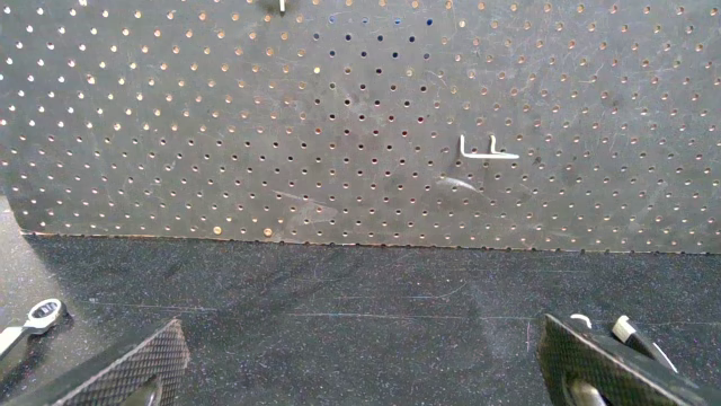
> Do you know how far the fingertips are from the pegboard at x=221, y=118?
Approximately 27.9 cm.
> whats the distance to the wrench from the gripper fingers
31.5 cm away.
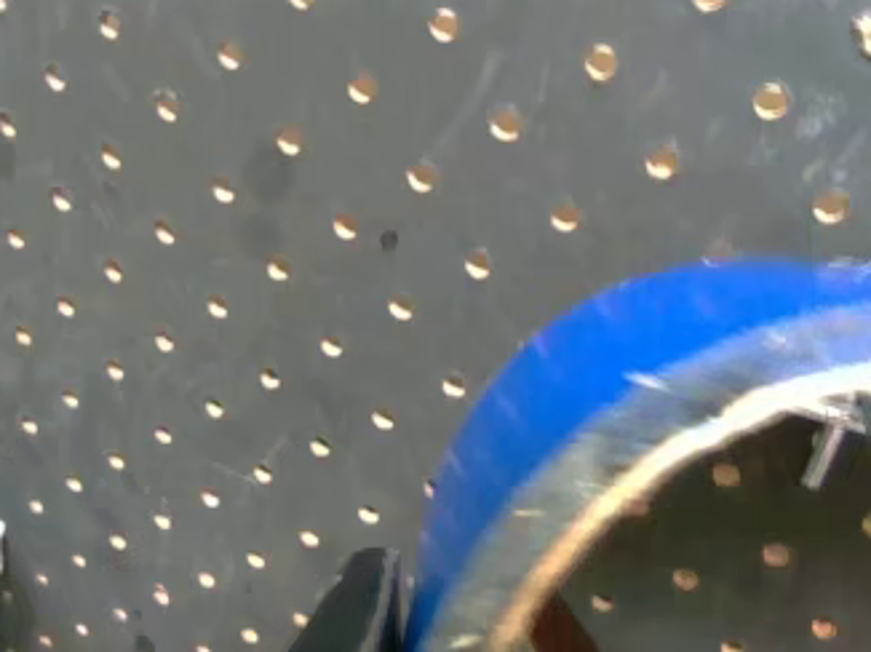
> Do you know how far the fingertips are from the pegboard at x=150, y=113?
Approximately 11.3 cm.
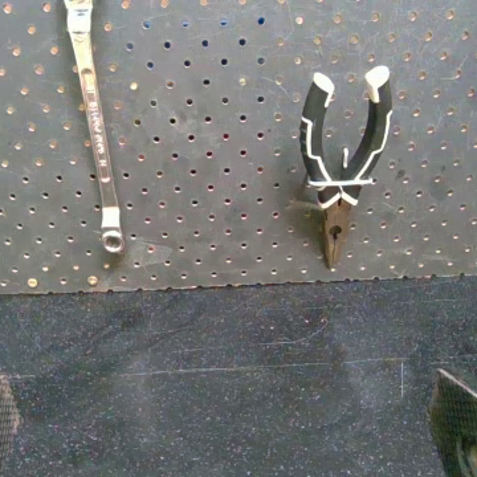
> Do you know how far the fingertips are from the pliers at x=339, y=186?
Approximately 23.9 cm.
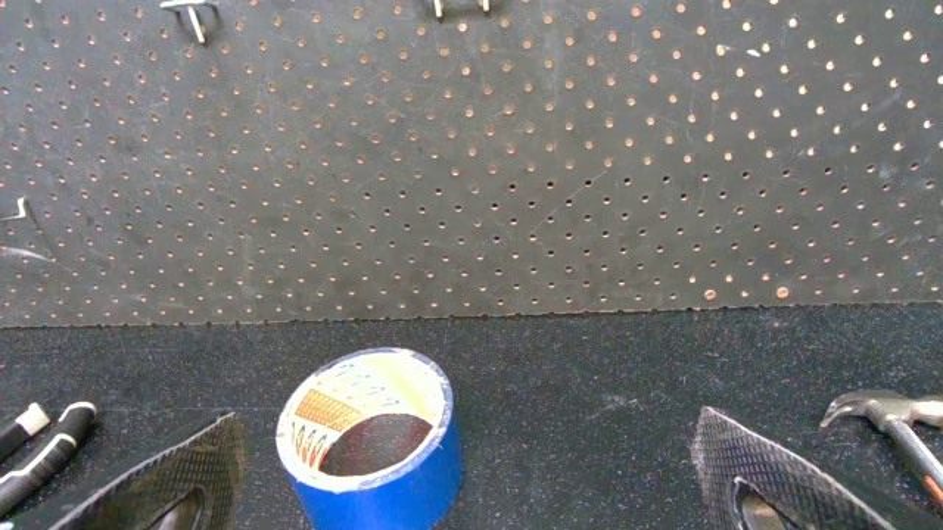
> Do you know how far the fingertips are from the hammer?
Approximately 28.2 cm.
